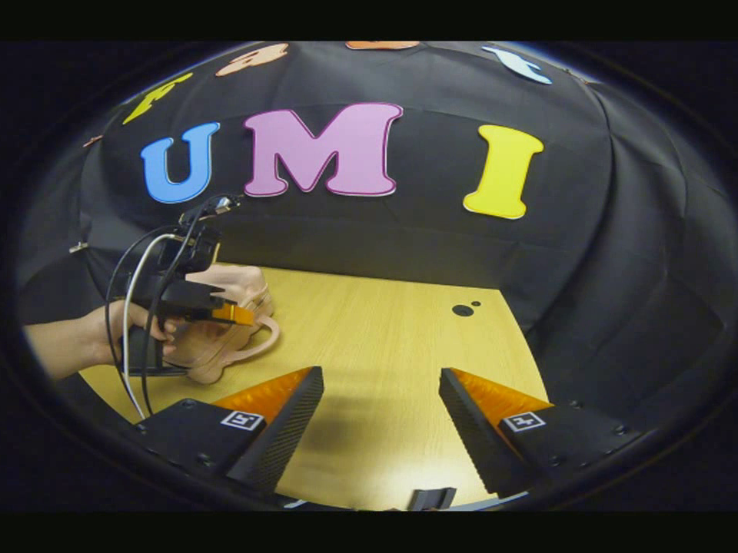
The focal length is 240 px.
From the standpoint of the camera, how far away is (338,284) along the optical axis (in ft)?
2.138

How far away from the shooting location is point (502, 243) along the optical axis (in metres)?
0.538

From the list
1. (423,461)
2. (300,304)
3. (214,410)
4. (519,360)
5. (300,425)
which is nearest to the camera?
(214,410)

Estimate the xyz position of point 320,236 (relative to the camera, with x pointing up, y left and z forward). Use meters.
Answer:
(0.120, 0.127, 0.602)

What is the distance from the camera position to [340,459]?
21.0 centimetres

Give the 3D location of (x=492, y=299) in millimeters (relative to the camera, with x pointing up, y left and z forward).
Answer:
(-71, -356, 601)

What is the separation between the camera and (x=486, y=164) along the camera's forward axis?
1.321 ft

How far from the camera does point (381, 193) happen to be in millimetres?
498

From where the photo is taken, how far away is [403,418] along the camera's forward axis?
11.10 inches

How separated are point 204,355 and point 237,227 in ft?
1.489

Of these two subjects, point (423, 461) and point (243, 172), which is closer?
point (423, 461)

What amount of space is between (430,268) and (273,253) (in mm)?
464

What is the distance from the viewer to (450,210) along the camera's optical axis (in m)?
0.501

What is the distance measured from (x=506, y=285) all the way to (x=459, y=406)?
65.8 cm

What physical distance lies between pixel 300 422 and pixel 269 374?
32.0 centimetres

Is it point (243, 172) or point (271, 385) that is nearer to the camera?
point (271, 385)

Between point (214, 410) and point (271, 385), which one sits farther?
point (271, 385)

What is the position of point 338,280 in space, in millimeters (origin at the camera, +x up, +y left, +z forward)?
(-13, 87, 669)

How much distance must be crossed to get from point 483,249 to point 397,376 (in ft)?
1.408

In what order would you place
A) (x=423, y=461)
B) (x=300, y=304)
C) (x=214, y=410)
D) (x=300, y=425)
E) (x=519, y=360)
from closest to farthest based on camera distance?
(x=214, y=410), (x=300, y=425), (x=423, y=461), (x=519, y=360), (x=300, y=304)

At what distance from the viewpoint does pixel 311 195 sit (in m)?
0.514

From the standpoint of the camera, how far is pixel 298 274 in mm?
698

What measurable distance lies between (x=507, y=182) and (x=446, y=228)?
0.215 m
